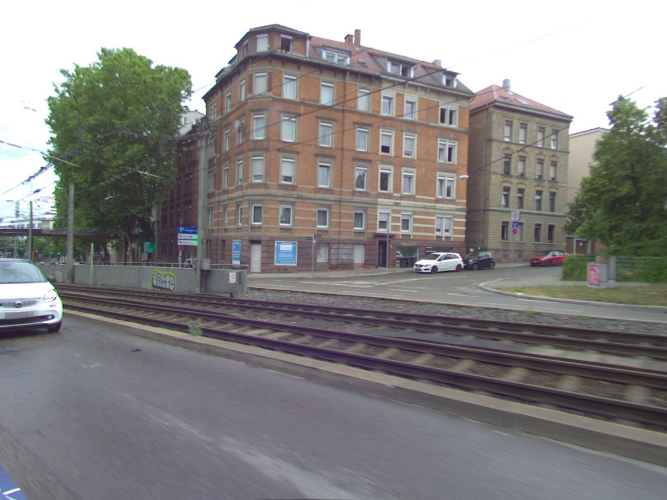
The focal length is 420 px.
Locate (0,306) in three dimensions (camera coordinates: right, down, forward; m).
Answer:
(-7.03, 1.16, 8.35)

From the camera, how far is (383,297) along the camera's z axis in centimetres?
1672

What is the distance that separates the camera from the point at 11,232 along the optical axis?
179ft

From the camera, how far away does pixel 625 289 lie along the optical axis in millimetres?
18844

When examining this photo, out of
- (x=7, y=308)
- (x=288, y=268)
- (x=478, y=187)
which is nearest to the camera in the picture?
(x=7, y=308)

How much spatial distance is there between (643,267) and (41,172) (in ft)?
95.7

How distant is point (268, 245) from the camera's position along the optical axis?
1285 inches

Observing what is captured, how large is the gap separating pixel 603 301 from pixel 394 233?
21753 mm

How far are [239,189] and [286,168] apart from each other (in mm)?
4363

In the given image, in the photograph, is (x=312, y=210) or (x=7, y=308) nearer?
(x=7, y=308)

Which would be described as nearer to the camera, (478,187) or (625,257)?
(625,257)

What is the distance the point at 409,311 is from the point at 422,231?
27454 millimetres

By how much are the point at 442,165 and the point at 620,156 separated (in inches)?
608

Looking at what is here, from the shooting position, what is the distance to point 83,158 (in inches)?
1445

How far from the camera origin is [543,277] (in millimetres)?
28467

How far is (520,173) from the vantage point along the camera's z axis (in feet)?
146

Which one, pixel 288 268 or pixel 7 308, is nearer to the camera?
pixel 7 308

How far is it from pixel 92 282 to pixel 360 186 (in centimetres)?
2255

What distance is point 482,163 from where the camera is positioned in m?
43.4

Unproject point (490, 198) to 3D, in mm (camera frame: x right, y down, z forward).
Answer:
(15562, -5018, 42410)

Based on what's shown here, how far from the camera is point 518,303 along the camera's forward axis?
1610 centimetres

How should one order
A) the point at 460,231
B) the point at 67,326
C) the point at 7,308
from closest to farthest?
the point at 7,308 < the point at 67,326 < the point at 460,231

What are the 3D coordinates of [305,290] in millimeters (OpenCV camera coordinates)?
(-1312, 1860, 19547)
